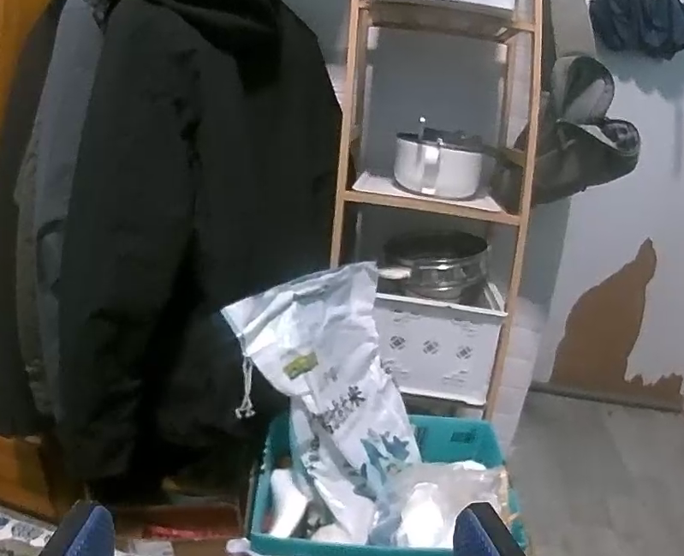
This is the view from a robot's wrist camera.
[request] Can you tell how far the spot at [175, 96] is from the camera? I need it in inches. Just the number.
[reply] 24.9
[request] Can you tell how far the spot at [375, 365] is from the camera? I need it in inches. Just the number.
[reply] 29.3
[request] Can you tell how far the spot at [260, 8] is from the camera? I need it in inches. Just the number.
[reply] 28.4
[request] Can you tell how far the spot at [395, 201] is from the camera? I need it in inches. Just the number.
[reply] 31.9
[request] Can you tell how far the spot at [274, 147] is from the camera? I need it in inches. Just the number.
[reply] 31.6
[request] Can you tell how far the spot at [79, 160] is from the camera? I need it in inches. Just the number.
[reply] 23.7
